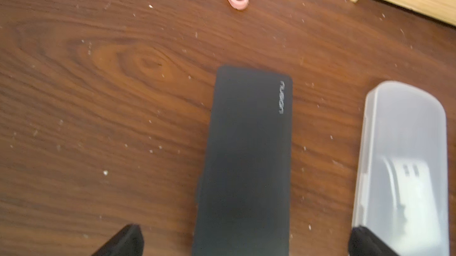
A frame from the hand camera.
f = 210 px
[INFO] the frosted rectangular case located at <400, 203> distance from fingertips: 157 mm
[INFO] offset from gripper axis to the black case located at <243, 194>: left: 2 mm, down: 34 mm
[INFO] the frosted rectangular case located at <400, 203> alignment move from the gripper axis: right: 130 mm, down: 60 mm
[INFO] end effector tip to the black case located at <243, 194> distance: 59 mm
